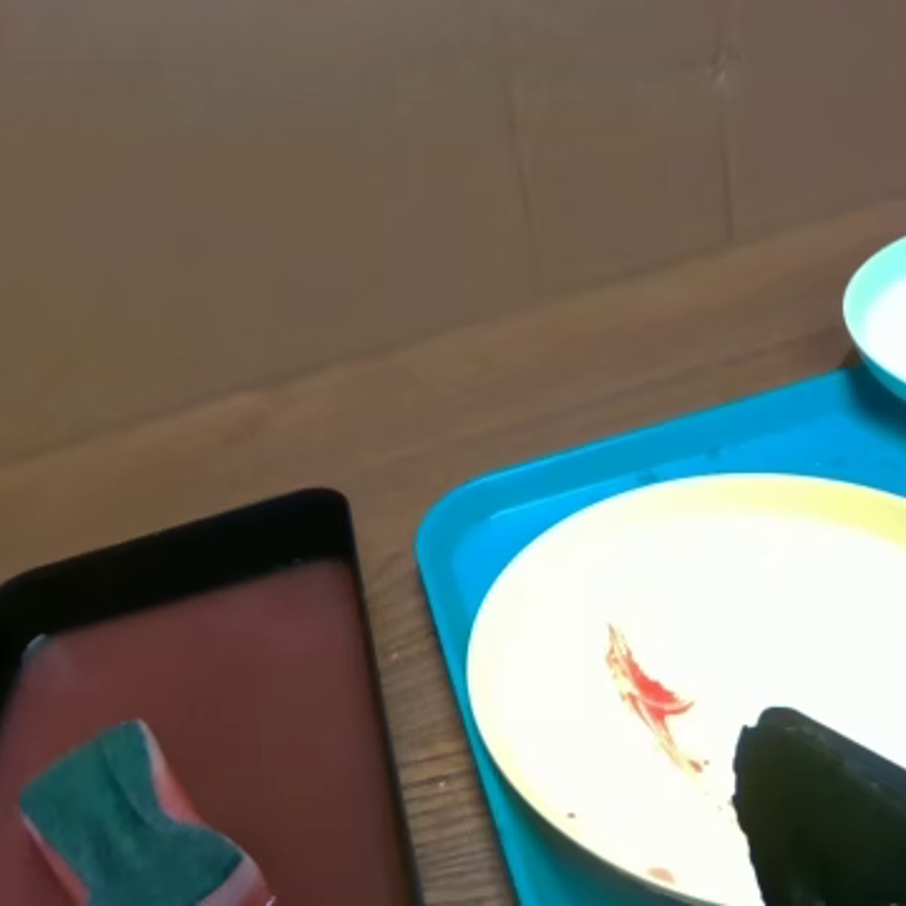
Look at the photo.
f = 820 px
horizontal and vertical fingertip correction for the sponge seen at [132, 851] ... 6.8 centimeters left, then 15.7 centimeters down
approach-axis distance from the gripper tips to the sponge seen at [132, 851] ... 10.7 centimeters
